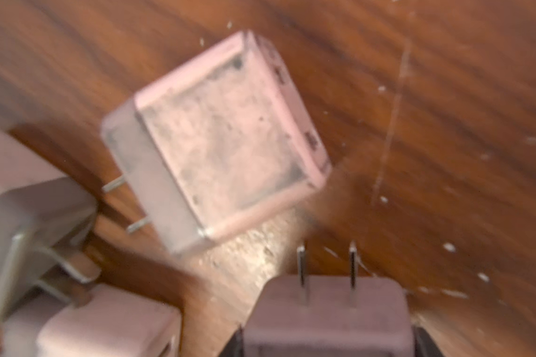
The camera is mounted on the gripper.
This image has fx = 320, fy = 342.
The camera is 9.5 cm above the work surface.
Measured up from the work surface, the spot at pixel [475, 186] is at 0.0 cm.
